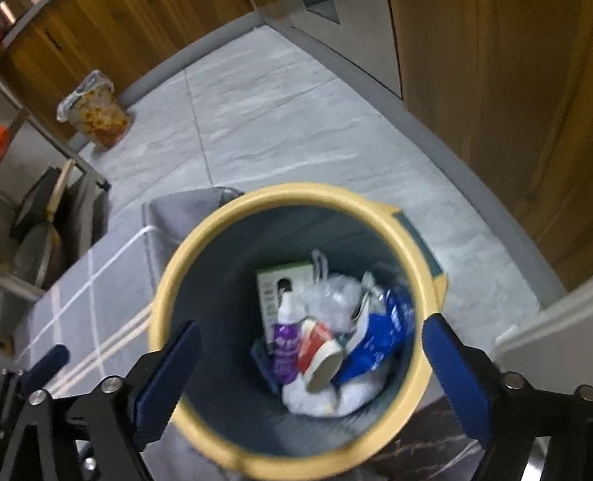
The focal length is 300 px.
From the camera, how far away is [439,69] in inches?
13.23

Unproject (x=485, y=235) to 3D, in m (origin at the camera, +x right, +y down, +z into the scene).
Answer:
(0.331, -0.010, 0.454)

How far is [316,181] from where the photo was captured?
623mm

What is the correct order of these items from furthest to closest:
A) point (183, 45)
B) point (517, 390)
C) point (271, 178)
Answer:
point (183, 45)
point (271, 178)
point (517, 390)

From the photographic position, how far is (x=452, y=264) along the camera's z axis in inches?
17.92

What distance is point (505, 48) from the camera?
0.661ft

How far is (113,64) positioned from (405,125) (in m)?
1.299

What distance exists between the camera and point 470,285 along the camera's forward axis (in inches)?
16.91

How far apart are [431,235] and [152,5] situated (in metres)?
1.386

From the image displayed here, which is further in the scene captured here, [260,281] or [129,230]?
[129,230]

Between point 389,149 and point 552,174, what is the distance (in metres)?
0.396

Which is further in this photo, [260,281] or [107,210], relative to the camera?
[107,210]

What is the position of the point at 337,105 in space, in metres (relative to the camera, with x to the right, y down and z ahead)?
(0.104, -0.349, 0.717)

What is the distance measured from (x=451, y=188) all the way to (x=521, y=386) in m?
0.531

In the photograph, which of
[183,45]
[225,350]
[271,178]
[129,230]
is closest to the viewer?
[225,350]

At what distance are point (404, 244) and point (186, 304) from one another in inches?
8.81

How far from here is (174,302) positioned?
0.284 metres

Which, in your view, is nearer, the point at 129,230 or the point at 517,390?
the point at 517,390

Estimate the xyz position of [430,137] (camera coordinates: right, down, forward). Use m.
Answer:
(0.246, -0.192, 0.494)

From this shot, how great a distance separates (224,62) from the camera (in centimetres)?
108.6

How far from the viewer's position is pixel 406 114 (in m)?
0.536

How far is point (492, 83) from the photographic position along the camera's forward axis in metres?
0.256

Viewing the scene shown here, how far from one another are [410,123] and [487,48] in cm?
31.9
